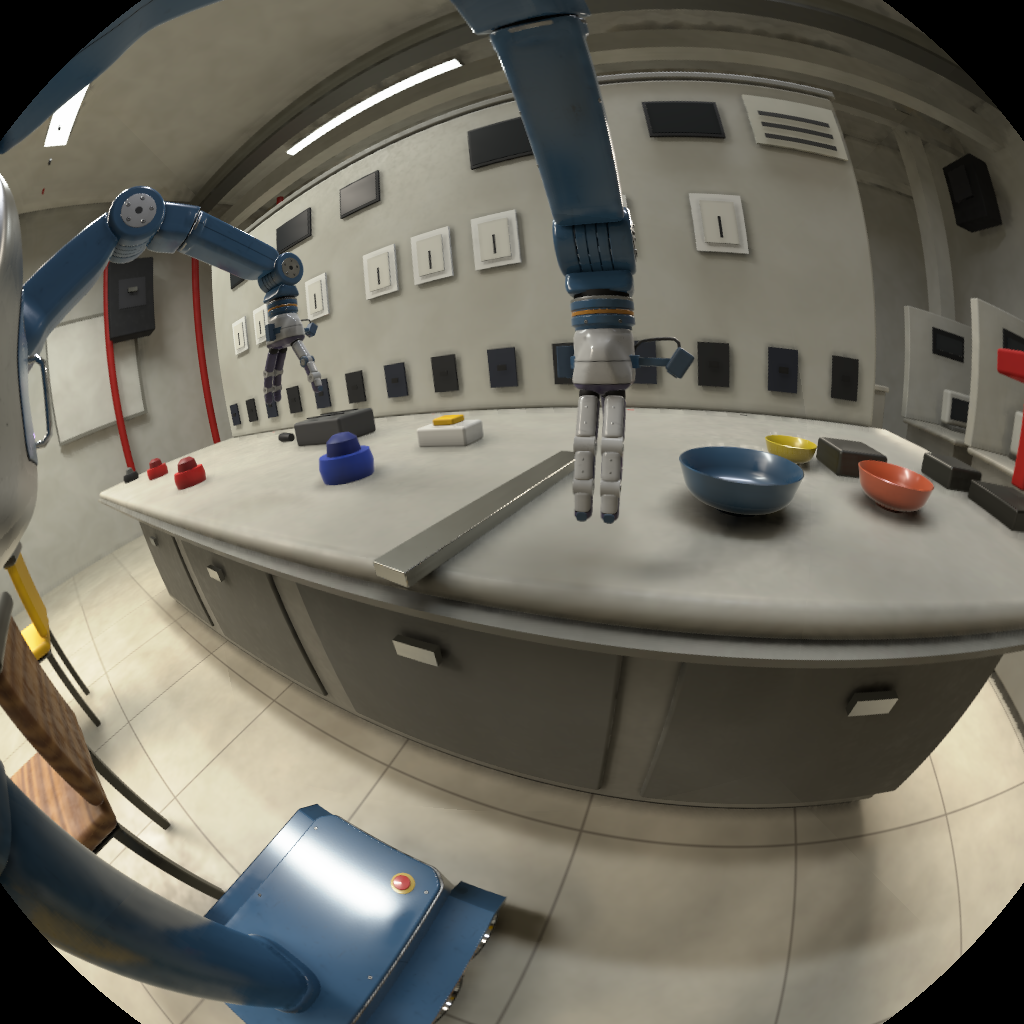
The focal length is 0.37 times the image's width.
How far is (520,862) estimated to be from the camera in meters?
0.659

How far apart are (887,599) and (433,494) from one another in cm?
60.5

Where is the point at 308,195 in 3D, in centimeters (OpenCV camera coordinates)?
(-106.2, -165.1, 129.6)

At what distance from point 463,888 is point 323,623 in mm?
712

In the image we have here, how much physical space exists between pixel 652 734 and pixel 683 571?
0.501 meters

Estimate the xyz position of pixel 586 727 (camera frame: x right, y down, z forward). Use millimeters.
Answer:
(147, 425, 660)

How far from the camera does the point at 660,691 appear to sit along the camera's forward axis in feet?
1.895

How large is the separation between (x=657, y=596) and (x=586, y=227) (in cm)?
32.3

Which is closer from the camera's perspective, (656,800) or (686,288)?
(656,800)

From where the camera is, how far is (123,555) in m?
2.549

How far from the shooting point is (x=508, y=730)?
2.475ft

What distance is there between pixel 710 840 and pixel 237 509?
1354 mm

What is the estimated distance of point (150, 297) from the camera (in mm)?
2409

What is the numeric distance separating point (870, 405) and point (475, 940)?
6.053ft

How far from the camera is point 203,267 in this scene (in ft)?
10.409

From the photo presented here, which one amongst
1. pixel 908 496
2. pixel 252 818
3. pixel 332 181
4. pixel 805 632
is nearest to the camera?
pixel 805 632

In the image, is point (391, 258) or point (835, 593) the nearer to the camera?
point (835, 593)

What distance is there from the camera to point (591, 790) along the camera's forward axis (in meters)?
0.789

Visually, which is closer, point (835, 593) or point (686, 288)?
point (835, 593)

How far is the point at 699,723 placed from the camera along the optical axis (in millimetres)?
558

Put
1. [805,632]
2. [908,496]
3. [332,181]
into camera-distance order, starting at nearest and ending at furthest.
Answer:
[805,632] → [908,496] → [332,181]

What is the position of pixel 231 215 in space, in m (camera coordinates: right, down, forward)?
(-3.667, -3.877, 2.914)

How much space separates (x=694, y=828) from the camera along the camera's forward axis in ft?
2.181
